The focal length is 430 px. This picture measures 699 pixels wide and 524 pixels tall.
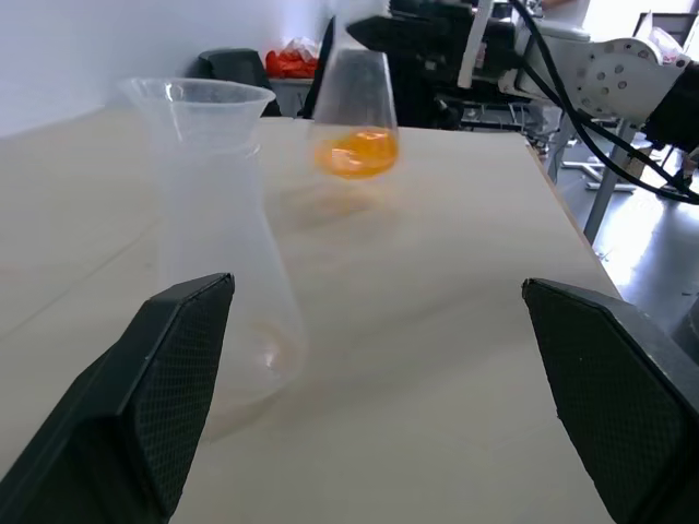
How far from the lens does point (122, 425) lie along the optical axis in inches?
2.20

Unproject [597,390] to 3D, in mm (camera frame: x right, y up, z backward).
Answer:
(42, -22, -73)

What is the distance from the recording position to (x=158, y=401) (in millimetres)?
63

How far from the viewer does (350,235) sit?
398 millimetres

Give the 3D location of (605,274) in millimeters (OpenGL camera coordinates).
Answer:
(208, -9, -346)

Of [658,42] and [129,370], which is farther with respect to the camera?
[658,42]

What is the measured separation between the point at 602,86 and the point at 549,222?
0.152 metres

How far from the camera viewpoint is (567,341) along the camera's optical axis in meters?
0.083

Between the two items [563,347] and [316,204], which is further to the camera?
[316,204]

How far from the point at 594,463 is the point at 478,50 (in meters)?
0.305

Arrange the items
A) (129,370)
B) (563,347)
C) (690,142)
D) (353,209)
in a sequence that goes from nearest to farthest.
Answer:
(129,370) < (563,347) < (690,142) < (353,209)

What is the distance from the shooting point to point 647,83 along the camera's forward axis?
0.960 ft

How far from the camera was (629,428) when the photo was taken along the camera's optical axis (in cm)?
6.5

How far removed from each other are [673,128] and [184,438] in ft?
1.199

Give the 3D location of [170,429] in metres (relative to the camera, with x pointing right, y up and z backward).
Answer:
(-0.028, -0.026, -0.067)

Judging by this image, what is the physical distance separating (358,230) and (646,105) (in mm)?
241

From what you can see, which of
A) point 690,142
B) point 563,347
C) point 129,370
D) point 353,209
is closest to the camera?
point 129,370

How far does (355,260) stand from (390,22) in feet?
0.591

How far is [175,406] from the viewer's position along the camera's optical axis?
69 millimetres

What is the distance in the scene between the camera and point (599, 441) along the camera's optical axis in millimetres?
72

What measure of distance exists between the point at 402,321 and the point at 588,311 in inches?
8.10

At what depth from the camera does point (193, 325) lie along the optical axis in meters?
0.077
